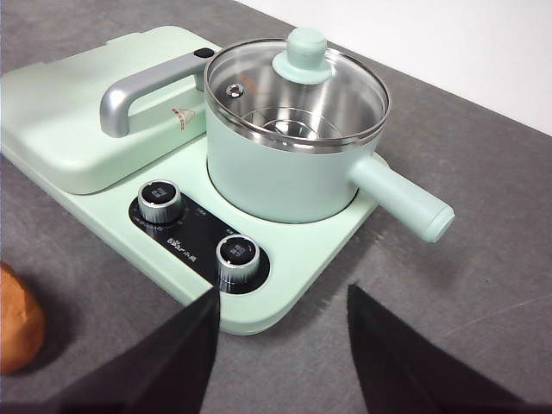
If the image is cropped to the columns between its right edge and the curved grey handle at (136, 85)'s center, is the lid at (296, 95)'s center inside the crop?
Yes
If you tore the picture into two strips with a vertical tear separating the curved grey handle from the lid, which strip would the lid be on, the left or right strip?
Right
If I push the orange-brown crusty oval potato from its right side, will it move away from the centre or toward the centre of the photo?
Away from the centre
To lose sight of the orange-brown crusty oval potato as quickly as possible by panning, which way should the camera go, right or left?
Right
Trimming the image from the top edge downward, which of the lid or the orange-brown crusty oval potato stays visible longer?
The orange-brown crusty oval potato
